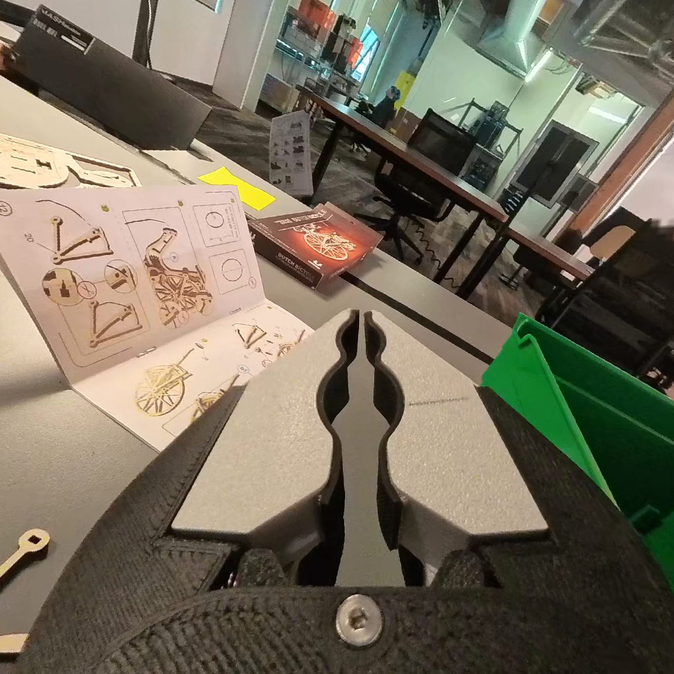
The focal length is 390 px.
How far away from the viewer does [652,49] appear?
3827 mm

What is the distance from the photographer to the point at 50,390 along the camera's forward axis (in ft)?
0.604

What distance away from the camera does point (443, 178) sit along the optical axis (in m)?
2.023

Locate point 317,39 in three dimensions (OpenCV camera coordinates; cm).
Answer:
(-21.4, -375.8, 511.4)

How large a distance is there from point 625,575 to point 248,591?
0.055m

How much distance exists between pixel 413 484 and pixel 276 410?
3.5cm

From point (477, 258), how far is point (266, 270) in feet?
15.637

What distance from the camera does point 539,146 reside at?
177.6 cm

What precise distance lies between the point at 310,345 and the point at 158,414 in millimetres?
120

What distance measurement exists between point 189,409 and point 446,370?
0.152m

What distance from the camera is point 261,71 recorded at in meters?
4.858

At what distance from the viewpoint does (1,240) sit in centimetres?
17.6

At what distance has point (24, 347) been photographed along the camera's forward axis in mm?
196

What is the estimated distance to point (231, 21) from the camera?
456.7cm

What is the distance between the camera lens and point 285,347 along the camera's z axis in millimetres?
284

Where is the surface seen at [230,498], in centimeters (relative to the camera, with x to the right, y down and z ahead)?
(-1.9, 2.9, 7.1)

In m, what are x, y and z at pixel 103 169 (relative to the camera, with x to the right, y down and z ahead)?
(-0.212, -0.153, 0.383)
